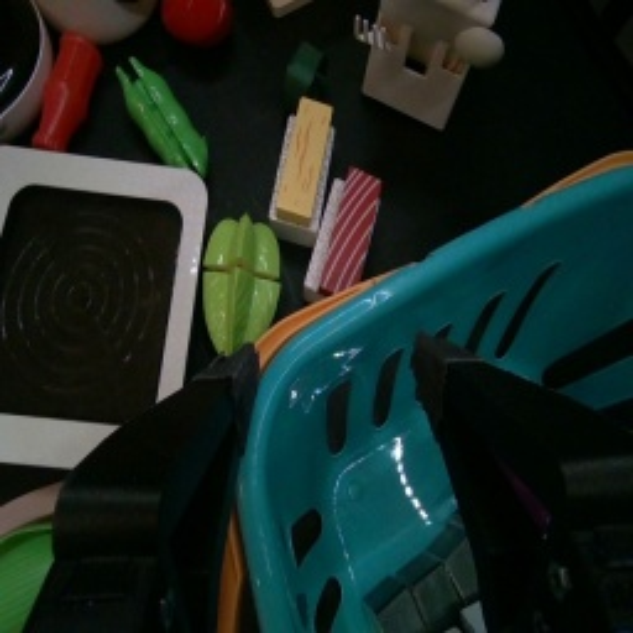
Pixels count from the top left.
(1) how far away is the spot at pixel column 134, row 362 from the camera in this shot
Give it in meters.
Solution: About 0.279 m
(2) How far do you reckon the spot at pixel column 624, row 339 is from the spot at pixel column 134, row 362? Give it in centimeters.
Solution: About 34.2 cm
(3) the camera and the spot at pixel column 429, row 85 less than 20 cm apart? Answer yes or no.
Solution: No
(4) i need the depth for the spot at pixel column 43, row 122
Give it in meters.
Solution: About 0.318 m
